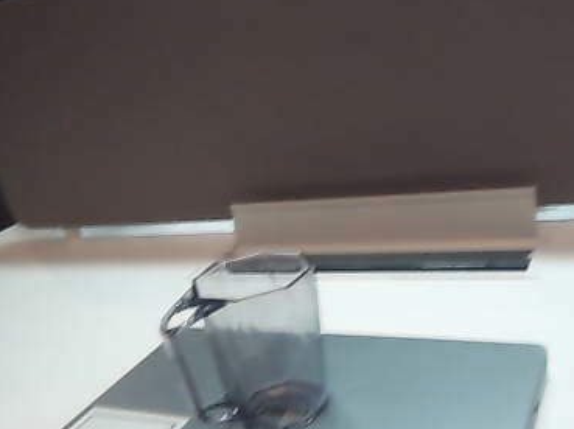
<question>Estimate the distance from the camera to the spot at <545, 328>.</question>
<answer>56 centimetres</answer>
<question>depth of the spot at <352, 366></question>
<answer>52 centimetres</answer>
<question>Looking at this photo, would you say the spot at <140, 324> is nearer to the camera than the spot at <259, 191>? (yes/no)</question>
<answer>Yes</answer>
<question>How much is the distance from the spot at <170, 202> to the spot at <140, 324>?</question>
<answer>28 centimetres</answer>
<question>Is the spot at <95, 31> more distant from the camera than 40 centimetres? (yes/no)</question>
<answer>Yes</answer>
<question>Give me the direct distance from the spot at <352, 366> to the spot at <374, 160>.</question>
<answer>35 centimetres</answer>
